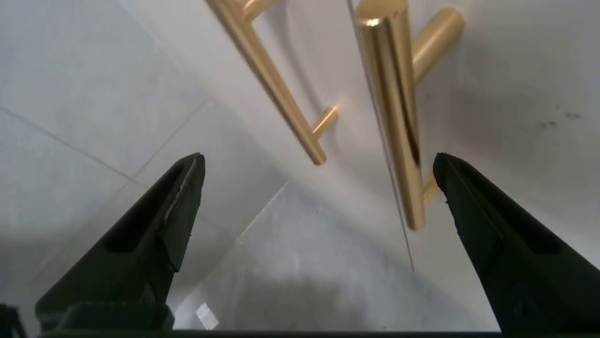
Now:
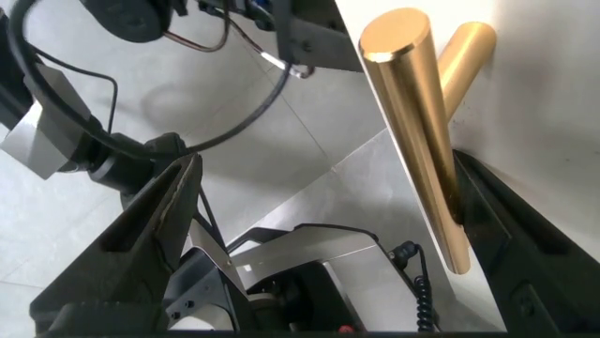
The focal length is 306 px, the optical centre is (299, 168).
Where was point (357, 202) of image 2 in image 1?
[267, 272]
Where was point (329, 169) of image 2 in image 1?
[234, 242]
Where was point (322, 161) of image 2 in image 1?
[224, 237]
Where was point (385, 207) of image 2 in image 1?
[293, 277]
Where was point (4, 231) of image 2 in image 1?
out of view
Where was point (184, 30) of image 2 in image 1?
out of view
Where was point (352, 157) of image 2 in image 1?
[254, 225]
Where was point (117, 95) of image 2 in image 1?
out of view
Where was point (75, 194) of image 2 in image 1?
out of view
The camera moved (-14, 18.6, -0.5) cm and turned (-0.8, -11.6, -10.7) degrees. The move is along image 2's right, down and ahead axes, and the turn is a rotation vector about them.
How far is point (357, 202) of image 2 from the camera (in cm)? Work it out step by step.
Match in image 1: (267, 272)
Lens distortion: small
Corrected for the turn = (267, 272) rotated by (0.8, 11.6, 10.7) degrees = (311, 265)
Shift in y = 265 - 202 = 63 px
Pixels from centre = 265 - 168 = 97 px
Depth = (focal length · move down - pixels from centre · move ahead) / shift = (306 · 18.6 - 97 · (-0.5)) / 63 = (5691.6 - (-48.5)) / 63 = 5740.1 / 63 = 91.1 cm
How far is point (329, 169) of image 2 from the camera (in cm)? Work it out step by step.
Match in image 1: (234, 242)
Lens distortion: small
Corrected for the turn = (234, 242) rotated by (0.8, 11.6, 10.7) degrees = (285, 228)
Shift in y = 228 - 169 = 59 px
Pixels from centre = 228 - 168 = 60 px
Depth = (focal length · move down - pixels from centre · move ahead) / shift = (306 · 18.6 - 60 · (-0.5)) / 59 = (5691.6 - (-30)) / 59 = 5721.6 / 59 = 97.0 cm
